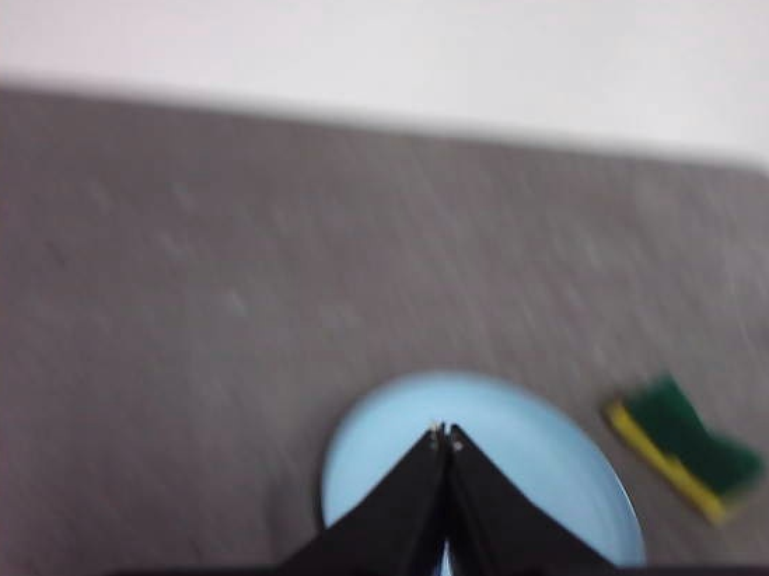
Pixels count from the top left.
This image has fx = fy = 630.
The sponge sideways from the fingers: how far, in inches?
7.2 inches to the right
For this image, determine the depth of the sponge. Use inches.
19.1 inches
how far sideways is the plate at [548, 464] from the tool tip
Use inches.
2.8 inches to the right
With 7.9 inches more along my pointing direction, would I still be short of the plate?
Yes
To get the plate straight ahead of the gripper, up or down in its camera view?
Down
